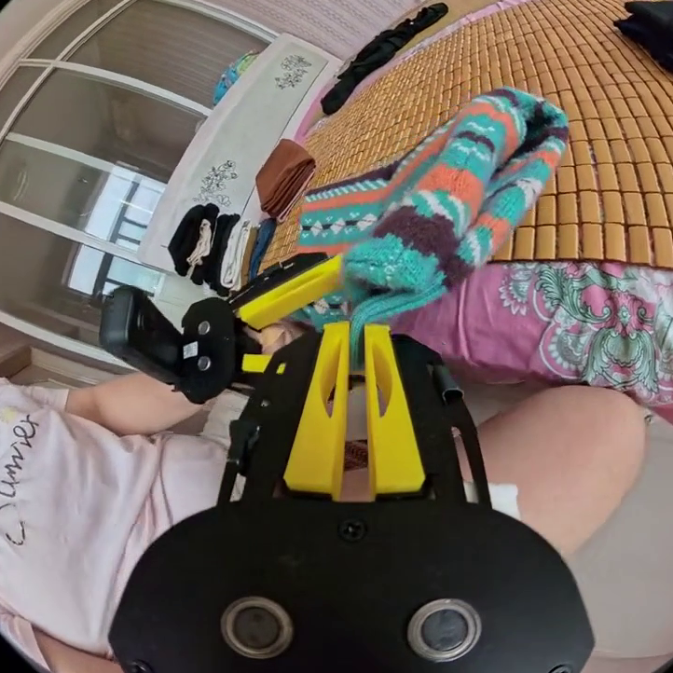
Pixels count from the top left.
far object the spot at pixel (574, 332) vs the spot at pixel (377, 128)	The spot at pixel (377, 128)
the spot at pixel (562, 229) distance to camera	20cm
camera range to the spot at pixel (235, 112)	121cm
larger camera distance the spot at pixel (295, 115) or the spot at pixel (449, 95)	The spot at pixel (295, 115)
real distance the spot at pixel (377, 128) to the spot at pixel (295, 115)	121cm
camera range to the spot at pixel (231, 192)	132cm
the spot at pixel (231, 192)–the spot at pixel (449, 95) distance	130cm
